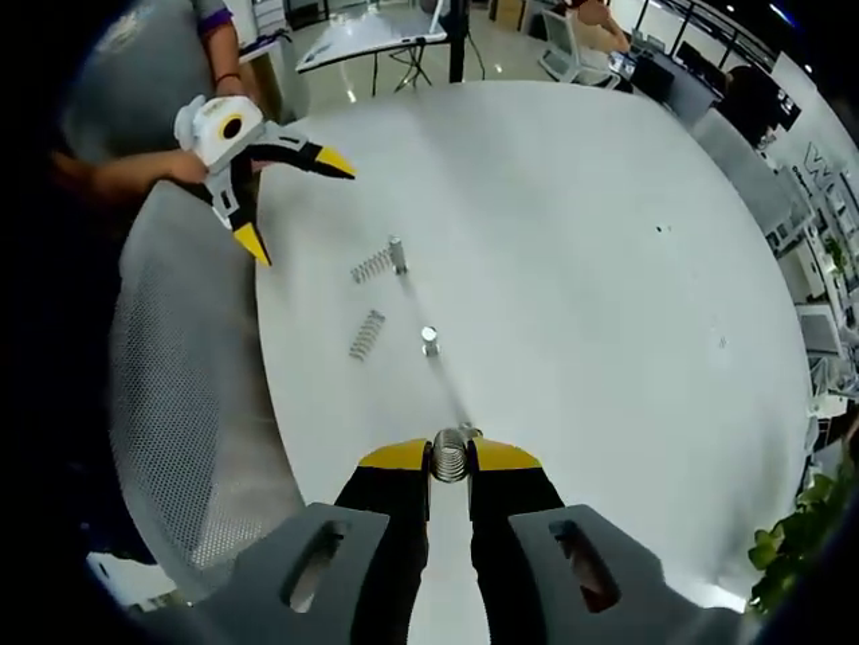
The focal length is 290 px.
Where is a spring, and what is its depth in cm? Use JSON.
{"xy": [371, 328], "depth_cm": 28.5}
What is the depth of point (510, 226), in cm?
33.2
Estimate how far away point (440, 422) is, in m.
0.253
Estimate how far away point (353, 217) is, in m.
0.335
